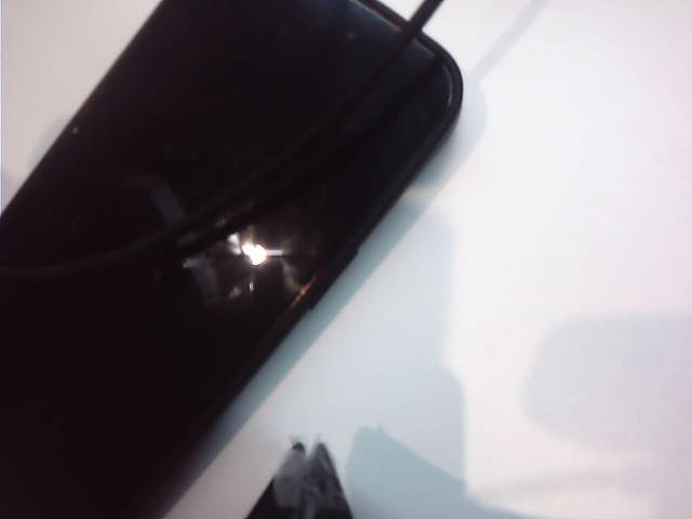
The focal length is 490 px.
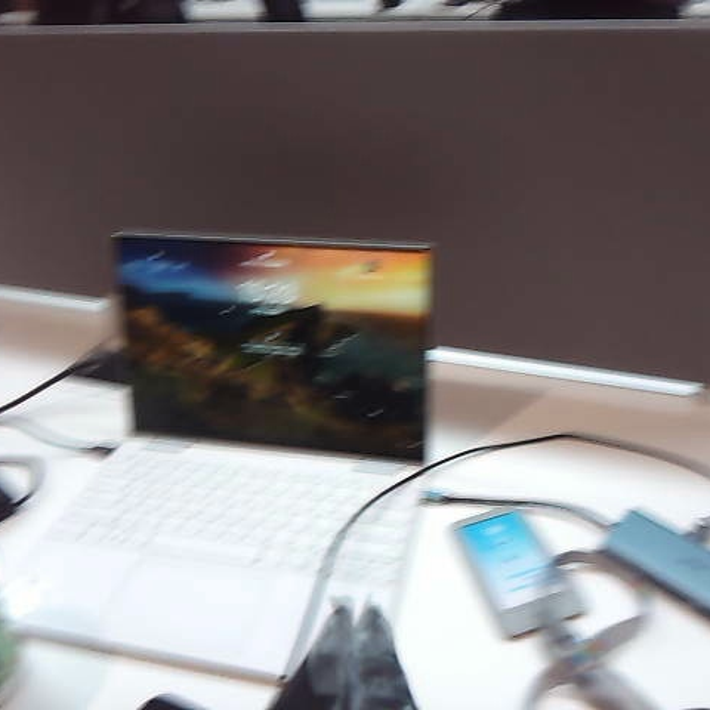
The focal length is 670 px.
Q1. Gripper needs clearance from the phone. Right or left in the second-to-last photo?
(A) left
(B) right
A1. (B)

